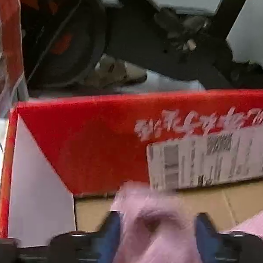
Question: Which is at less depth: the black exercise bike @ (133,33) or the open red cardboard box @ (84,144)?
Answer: I'd say the open red cardboard box.

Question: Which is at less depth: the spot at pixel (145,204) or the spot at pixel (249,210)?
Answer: I'd say the spot at pixel (145,204).

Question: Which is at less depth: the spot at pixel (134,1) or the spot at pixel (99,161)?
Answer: I'd say the spot at pixel (99,161).

